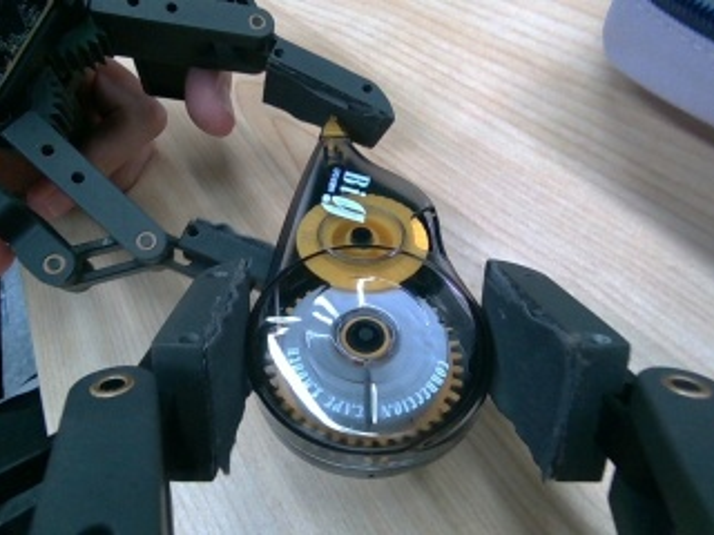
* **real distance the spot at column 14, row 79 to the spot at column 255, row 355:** 9.6 centimetres
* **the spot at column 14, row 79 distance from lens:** 11.4 centimetres
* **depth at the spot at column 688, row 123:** 14.2 centimetres
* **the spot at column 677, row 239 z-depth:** 12.5 centimetres
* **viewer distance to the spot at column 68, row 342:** 16.7 centimetres
